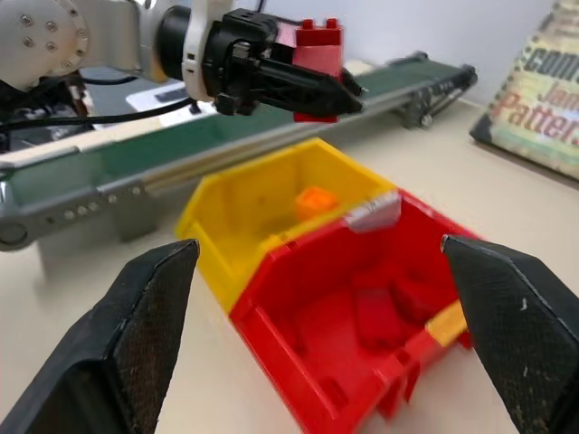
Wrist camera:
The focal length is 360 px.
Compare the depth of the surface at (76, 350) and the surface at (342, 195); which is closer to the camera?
In the comparison between the surface at (76, 350) and the surface at (342, 195), the closer to the camera is the surface at (76, 350).
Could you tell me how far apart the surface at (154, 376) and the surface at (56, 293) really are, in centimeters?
The 3D distance between the surface at (154, 376) and the surface at (56, 293) comes to 33 cm.
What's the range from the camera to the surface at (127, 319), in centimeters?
The scene depth at the surface at (127, 319) is 6 cm.
